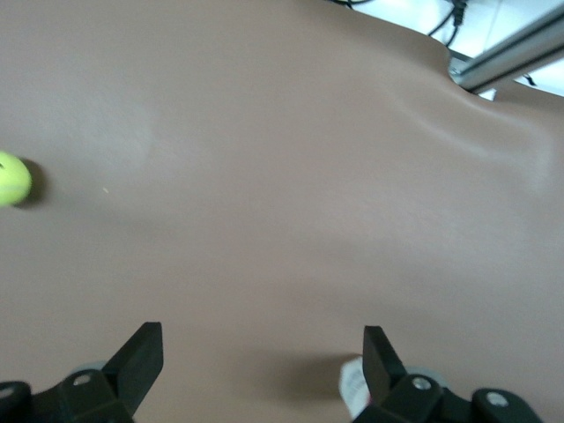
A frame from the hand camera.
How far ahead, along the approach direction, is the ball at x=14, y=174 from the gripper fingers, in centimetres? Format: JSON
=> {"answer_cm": 26.2}
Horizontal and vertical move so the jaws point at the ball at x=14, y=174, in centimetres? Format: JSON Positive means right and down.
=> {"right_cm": -32.4, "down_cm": -9.1}
